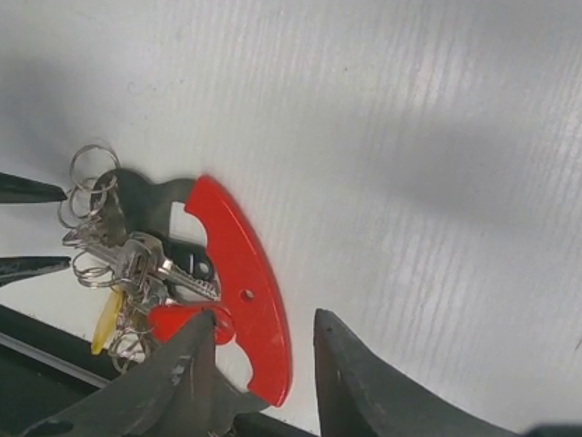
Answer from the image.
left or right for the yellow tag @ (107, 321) left
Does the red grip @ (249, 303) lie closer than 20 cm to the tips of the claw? Yes
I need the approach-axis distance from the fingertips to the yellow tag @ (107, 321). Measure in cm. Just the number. 7.3
